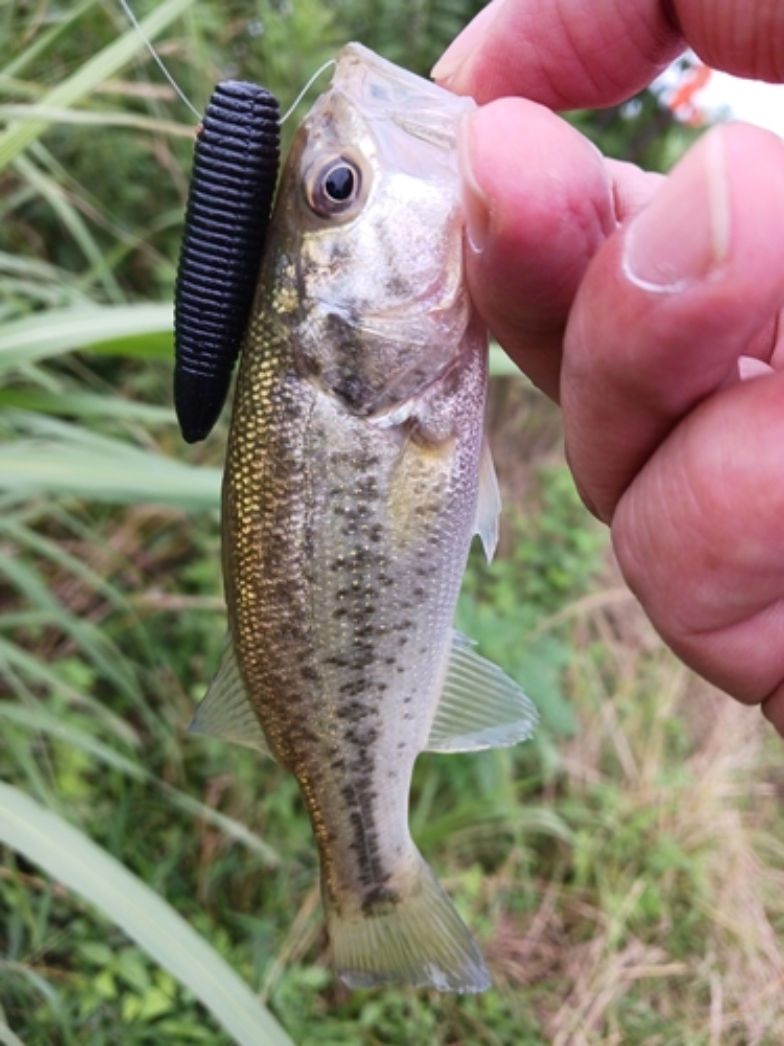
What is the distance between the camera and the black ribbed soft plastic lure at (220, 247) (millimetres)? Reply in plain English.
From the look of it, the black ribbed soft plastic lure at (220, 247) is 146 mm from the camera.
Could you estimate how far the fish at (360, 513) is from the camera (millimetres)? Reply in plain English.
From the look of it, the fish at (360, 513) is 156 mm from the camera.
At what distance from the camera does the surface at (427, 739) appear (millimetres)? Reply in plain English.
In camera coordinates, the surface at (427, 739) has a depth of 175 mm.
How far is the surface at (400, 423) from me, looking through this camera (millimetres)? Reply in plain English.
The depth at the surface at (400, 423) is 154 mm.
What is the depth value of the surface at (264, 448) (millimetres)? Reply in plain English.
The surface at (264, 448) has a depth from the camera of 155 mm.
